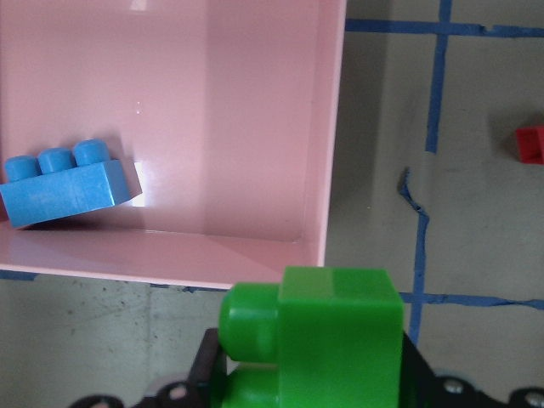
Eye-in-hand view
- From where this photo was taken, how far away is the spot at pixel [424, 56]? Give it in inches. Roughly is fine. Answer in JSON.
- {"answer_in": 13}
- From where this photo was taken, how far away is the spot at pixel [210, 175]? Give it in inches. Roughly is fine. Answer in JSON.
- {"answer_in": 14}
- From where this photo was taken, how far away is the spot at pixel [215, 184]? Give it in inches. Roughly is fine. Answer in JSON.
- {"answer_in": 14}
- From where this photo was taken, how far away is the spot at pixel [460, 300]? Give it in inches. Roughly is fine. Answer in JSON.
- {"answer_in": 14}
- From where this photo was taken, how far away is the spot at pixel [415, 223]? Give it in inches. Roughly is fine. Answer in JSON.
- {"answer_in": 14}
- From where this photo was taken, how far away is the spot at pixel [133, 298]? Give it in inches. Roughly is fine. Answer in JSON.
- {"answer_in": 15}
